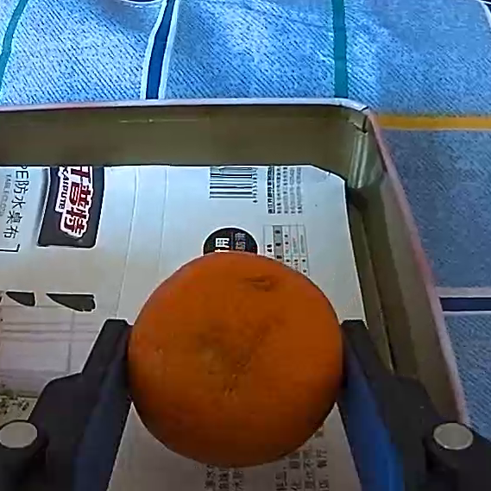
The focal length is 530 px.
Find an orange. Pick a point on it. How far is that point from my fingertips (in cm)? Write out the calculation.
Where the fingertips would meet: at (233, 341), depth ≈ 12.9 cm
Orange: at (237, 361), depth ≈ 9.4 cm
Ahead = object depth - fingertip depth = 9.4 - 12.9 = -3.5 cm
Right of the fingertips ≈ 0.0 cm
Down from the fingertips ≈ -0.6 cm
Distance = √(ahead² + right² + down²) = √((-3.5)² + 0.0² + (-0.6)²) = 3.6 cm
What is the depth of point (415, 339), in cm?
11.9
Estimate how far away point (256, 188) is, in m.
0.204
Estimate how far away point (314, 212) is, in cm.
19.9
